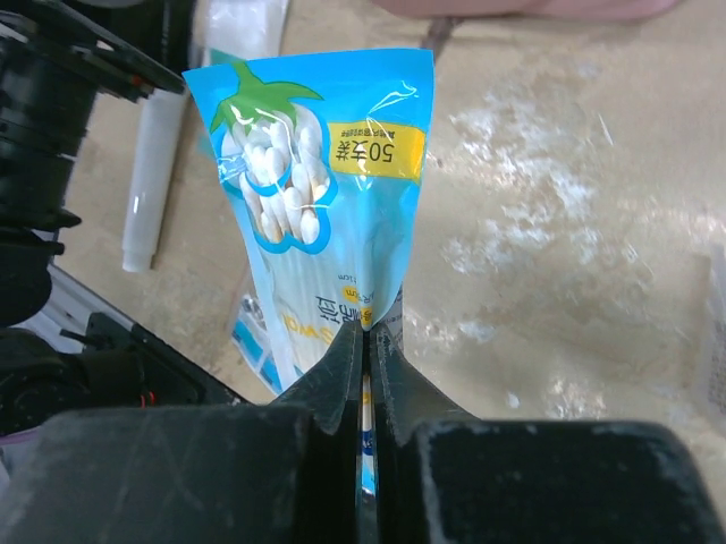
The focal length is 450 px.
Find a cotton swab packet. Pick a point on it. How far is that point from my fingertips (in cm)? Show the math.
Where the fingertips would meet: at (367, 332), depth ≈ 14.9 cm
Cotton swab packet: at (319, 135), depth ≈ 12.2 cm
Ahead = object depth - fingertip depth = 12.2 - 14.9 = -2.7 cm
Right of the fingertips ≈ -1.3 cm
Down from the fingertips ≈ -5.7 cm
Straight-line distance = √(ahead² + right² + down²) = √((-2.7)² + (-1.3)² + (-5.7)²) = 6.4 cm
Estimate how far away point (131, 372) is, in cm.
43.5
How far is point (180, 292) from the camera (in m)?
0.440
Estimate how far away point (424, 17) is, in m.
0.310
